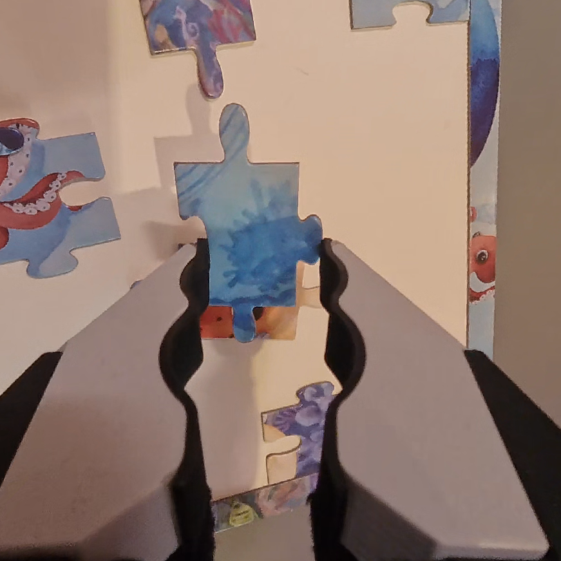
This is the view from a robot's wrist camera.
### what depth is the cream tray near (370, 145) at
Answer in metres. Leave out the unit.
0.194

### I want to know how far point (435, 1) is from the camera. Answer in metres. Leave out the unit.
0.189

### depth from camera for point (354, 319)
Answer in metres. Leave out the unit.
0.102

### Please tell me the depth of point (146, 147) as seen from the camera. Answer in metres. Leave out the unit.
0.169

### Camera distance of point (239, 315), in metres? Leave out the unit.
0.166

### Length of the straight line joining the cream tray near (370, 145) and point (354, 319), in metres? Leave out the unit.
0.110

